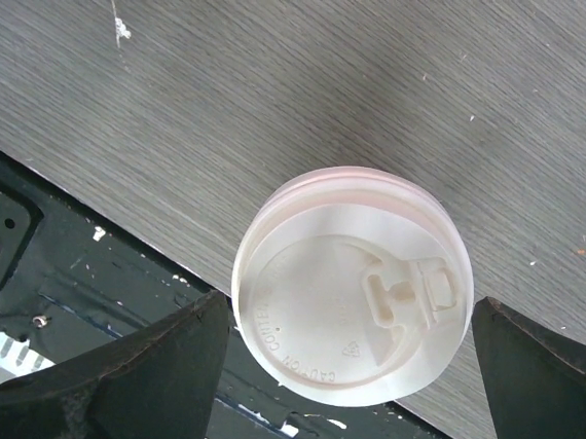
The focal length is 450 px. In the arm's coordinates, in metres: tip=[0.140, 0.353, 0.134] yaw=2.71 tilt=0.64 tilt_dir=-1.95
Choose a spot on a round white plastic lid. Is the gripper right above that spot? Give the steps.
Round white plastic lid: pixel (353, 280)
Where the gripper would land: (349, 306)
Gap right in the image ≈ 0.001 m
Gap up in the image ≈ 0.009 m
Image right, in the arm's axes = (cos(yaw), sin(yaw)) = (cos(2.71), sin(2.71)) = (-0.908, 0.418)
Image up, in the arm's axes = (-sin(yaw), cos(yaw)) = (-0.418, -0.908)
Move = gap right × image right + gap up × image up = 0.001 × (-0.908, 0.418) + 0.009 × (-0.418, -0.908) = (-0.005, -0.008) m
New position = tip + move = (0.140, 0.353) + (-0.005, -0.008) = (0.135, 0.345) m
Distance to move = √((-0.005)² + (-0.008)²) = 0.009 m
Lined up (within 0.02 m)? 0.009 < 0.02, so yes
